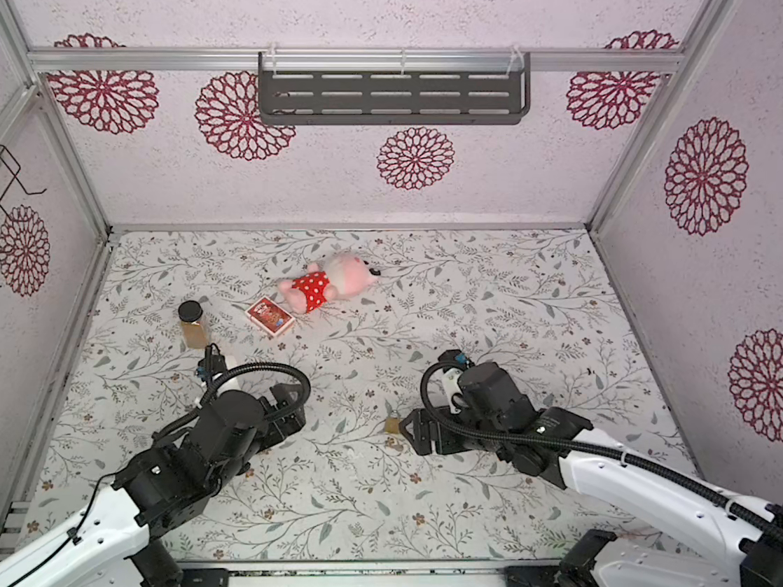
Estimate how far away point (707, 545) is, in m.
0.464
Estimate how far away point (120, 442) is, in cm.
90.2
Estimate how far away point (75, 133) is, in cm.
107.7
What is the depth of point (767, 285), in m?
0.807
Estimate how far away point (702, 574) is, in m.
0.524
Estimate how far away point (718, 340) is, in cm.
90.9
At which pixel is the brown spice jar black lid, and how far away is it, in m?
(195, 332), 0.980 m
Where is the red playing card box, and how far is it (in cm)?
(269, 315), 105.5 cm
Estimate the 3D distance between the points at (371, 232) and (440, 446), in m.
0.617
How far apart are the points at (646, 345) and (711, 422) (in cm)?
20.8
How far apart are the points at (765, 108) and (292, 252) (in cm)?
87.1
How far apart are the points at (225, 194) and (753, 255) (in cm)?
99.9
